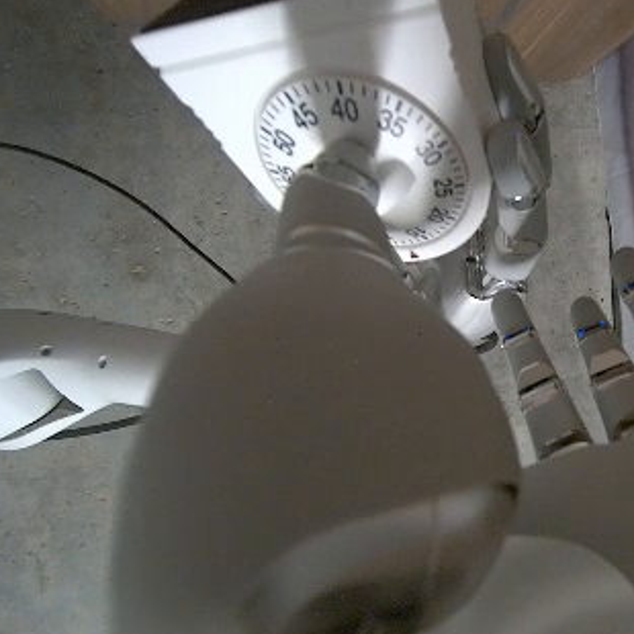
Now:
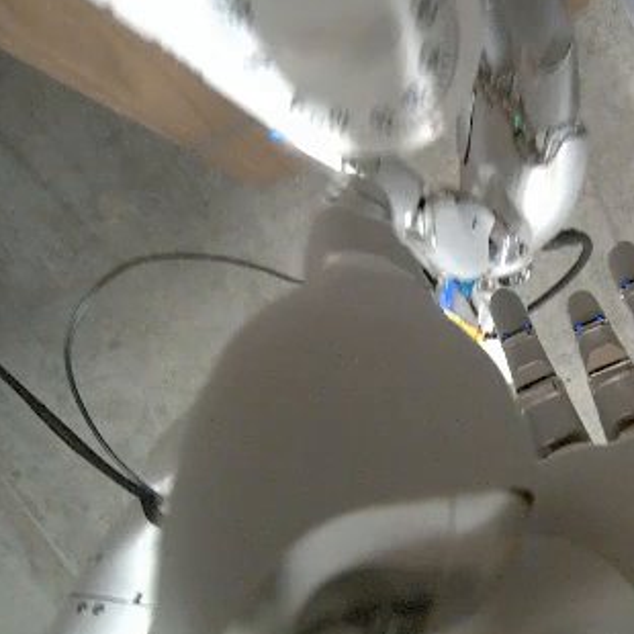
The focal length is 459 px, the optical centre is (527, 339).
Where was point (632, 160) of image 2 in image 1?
[562, 231]
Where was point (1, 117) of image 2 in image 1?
out of view
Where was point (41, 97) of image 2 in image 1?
out of view
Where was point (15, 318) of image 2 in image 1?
out of view
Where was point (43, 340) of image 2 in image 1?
out of view
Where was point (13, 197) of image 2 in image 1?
out of view
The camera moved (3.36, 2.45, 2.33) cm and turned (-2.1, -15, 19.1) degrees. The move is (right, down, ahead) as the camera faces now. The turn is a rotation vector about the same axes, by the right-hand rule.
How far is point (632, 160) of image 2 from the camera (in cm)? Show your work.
In image 1: (562, 231)
Lens distortion: small, but non-square pixels can throw off triangulation
Depth by eye ≈ 93.5 cm
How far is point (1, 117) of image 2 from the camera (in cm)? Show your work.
In image 1: out of view, so can't triangulate
Depth by eye ≈ 77.5 cm
